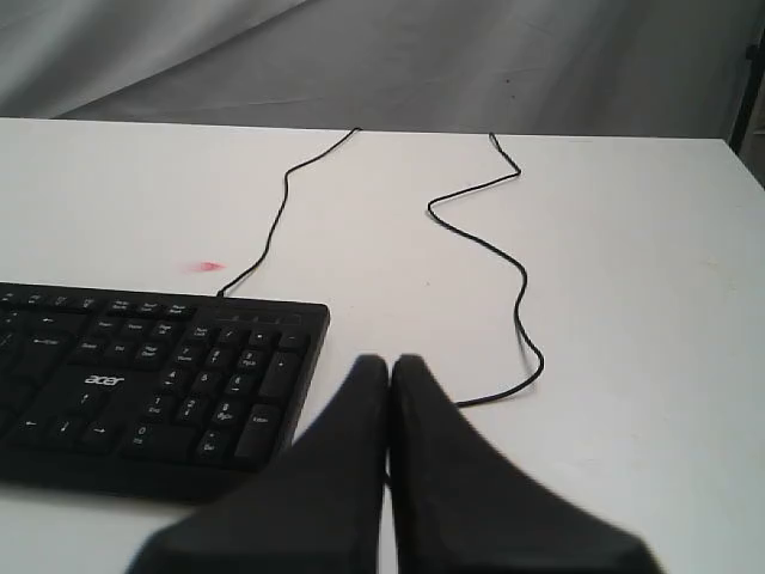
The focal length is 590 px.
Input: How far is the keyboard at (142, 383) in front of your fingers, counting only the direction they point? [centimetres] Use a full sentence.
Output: The forward distance from the fingertips along the gripper's axis to the keyboard at (142, 383) is 18.9 cm.
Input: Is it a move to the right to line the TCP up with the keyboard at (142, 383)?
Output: no
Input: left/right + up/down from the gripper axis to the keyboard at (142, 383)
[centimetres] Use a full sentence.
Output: To center the keyboard at (142, 383) on the tool axis, the gripper moves 13.4 cm left and 10.7 cm down.
